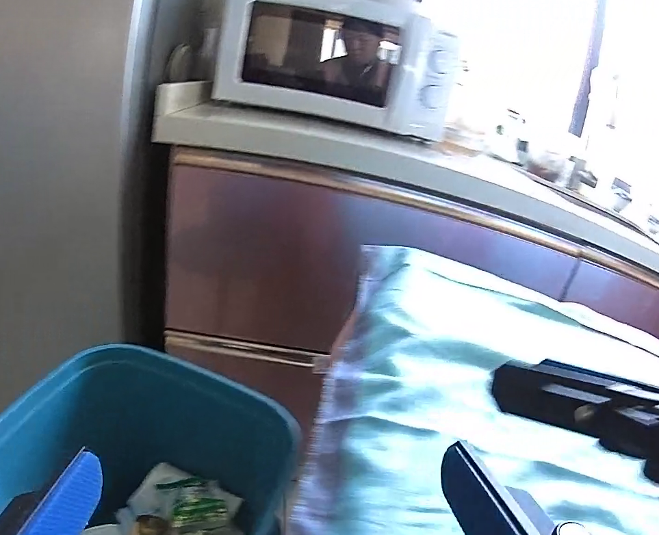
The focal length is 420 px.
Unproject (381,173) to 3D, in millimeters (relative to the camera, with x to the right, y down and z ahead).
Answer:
(78, -139, 609)

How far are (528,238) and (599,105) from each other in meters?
0.667

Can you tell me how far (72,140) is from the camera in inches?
17.74

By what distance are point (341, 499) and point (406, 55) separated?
0.733 meters

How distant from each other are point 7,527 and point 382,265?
42.2 cm

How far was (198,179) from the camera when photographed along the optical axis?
0.589 m

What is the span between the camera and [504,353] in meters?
0.317

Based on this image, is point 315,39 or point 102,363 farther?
point 315,39

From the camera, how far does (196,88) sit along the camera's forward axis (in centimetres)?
68.9

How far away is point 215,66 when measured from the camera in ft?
2.302

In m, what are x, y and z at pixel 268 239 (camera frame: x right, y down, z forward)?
(-0.092, -0.044, 0.641)

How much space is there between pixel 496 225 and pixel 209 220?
1.496ft

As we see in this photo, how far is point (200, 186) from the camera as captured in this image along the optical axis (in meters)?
0.594

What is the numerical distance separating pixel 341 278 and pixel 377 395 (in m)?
0.437

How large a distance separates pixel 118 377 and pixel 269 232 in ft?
1.230

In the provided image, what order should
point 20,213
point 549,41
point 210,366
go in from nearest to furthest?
point 20,213, point 210,366, point 549,41

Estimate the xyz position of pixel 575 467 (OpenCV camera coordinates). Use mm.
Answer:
(166, 120, 218)

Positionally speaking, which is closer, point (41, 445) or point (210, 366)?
point (41, 445)

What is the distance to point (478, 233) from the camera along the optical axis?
0.661 meters

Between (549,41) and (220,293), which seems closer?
(220,293)

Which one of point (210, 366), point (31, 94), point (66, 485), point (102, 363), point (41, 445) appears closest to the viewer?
point (66, 485)

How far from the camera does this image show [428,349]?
0.975 ft

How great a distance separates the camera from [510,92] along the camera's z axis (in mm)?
1215
